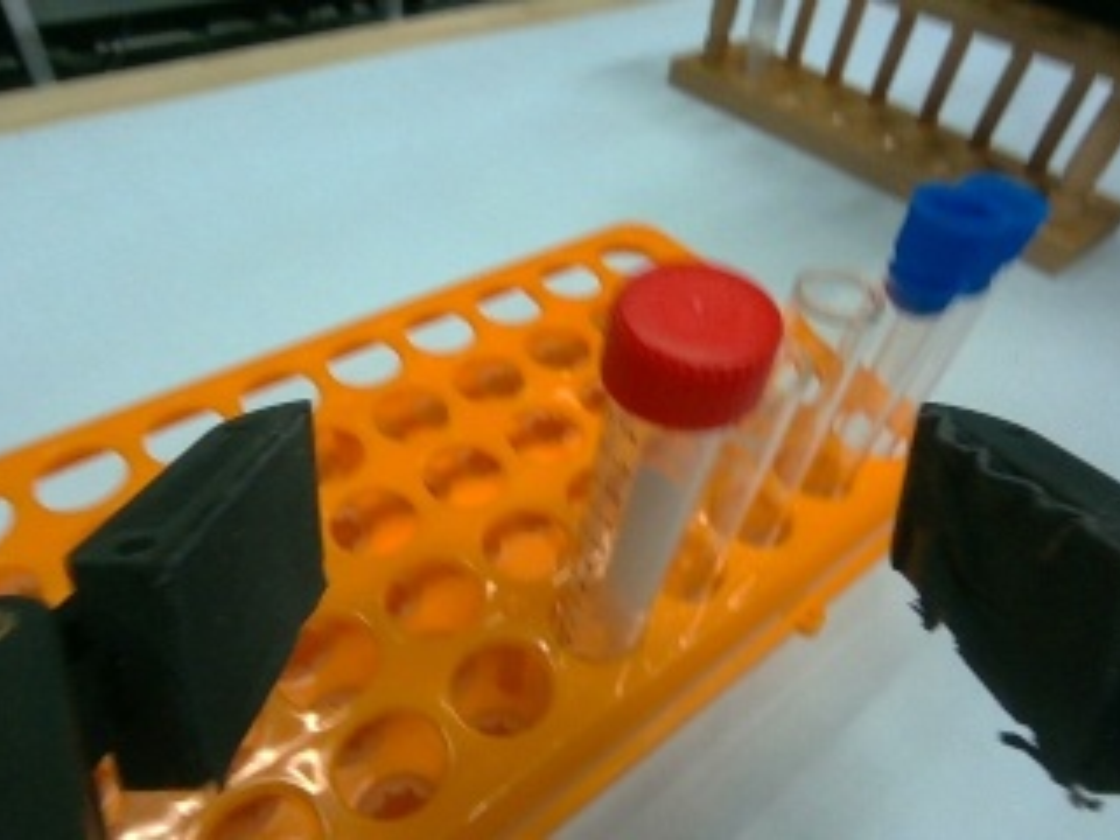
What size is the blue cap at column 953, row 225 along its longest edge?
Approx. 0.9in.
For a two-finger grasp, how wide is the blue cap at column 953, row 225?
Approx. 0.6in.
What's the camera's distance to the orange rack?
Approx. 5.0in.
